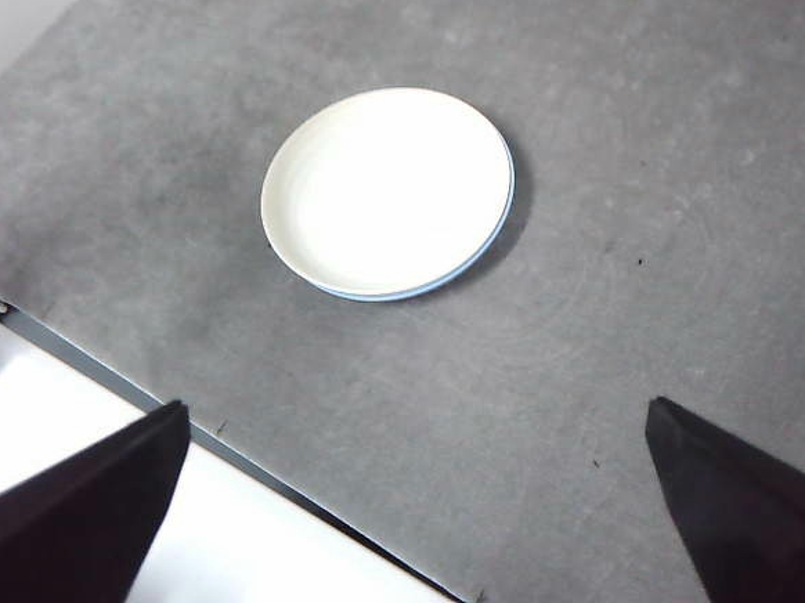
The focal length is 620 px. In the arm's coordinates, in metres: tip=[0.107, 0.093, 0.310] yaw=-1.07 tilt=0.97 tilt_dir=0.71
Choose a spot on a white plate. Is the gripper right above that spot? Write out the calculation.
White plate: pixel (385, 192)
Where the gripper would land: (560, 584)
Offset right in the picture ≈ -0.108 m
Offset up in the picture ≈ 0.293 m
Picture right, in the arm's axes = (cos(yaw), sin(yaw)) = (cos(-1.07), sin(-1.07)) = (0.480, -0.877)
Picture up, in the arm's axes = (-sin(yaw), cos(yaw)) = (0.877, 0.480)
Move = offset right * picture right + offset up * picture up = -0.108 * (0.480, -0.877) + 0.293 * (0.877, 0.480) = (0.205, 0.235) m
Target = tip + move = (0.107, 0.093) + (0.205, 0.235) = (0.312, 0.328) m
Length of the move = sqrt(0.205^2 + 0.235^2) = 0.312 m
Lined up (within 0.02 m)? 0.312 >= 0.02, so no
